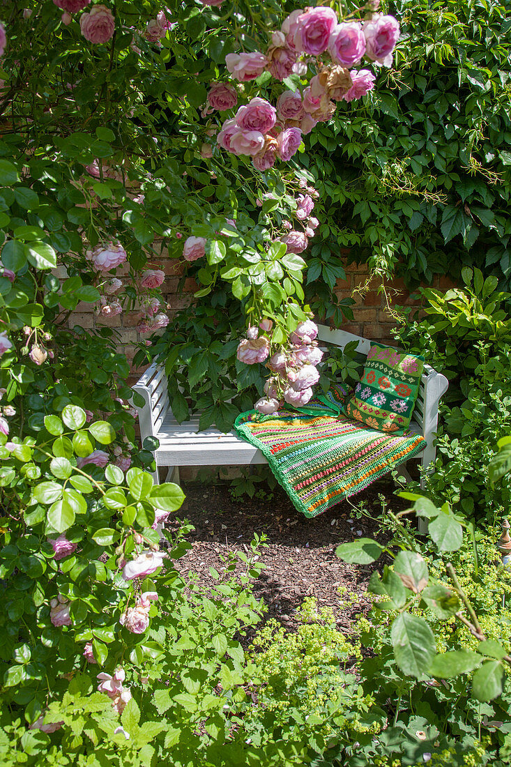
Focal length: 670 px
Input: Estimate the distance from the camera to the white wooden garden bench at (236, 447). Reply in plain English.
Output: That's 2.62 metres.
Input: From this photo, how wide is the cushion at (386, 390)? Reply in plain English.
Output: The cushion at (386, 390): about 0.34 metres.
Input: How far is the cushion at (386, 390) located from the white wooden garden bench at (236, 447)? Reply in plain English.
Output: Close to 0.69 metres.
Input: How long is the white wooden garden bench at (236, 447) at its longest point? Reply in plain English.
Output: It's about 1.19 metres long.
